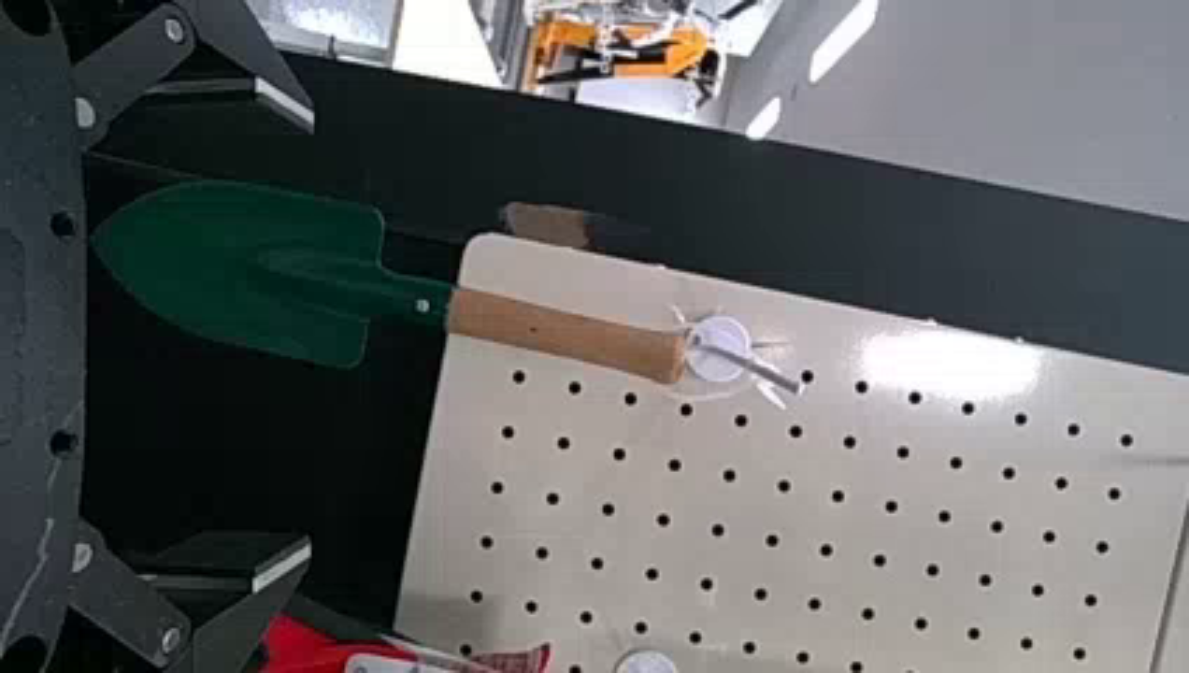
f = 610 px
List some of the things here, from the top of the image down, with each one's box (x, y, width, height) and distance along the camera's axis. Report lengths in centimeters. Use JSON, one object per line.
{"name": "white pegboard", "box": [395, 236, 794, 437], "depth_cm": 31.8}
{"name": "white suction hook", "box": [687, 314, 115, 81], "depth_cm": 30.5}

